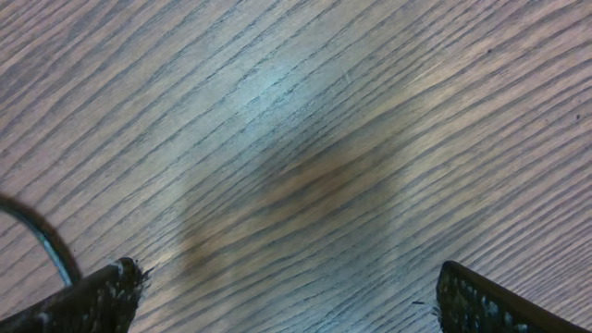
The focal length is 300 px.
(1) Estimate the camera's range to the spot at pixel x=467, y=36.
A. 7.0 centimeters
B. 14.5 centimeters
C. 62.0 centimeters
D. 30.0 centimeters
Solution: B
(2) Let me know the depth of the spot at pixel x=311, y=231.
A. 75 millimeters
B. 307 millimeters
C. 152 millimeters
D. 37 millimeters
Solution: C
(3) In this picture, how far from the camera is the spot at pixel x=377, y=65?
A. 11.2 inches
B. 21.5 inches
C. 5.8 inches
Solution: C
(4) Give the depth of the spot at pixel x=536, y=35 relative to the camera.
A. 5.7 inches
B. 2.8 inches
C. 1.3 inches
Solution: A
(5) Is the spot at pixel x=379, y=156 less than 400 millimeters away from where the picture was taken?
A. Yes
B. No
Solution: A
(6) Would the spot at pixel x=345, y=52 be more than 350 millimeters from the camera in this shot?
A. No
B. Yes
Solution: A
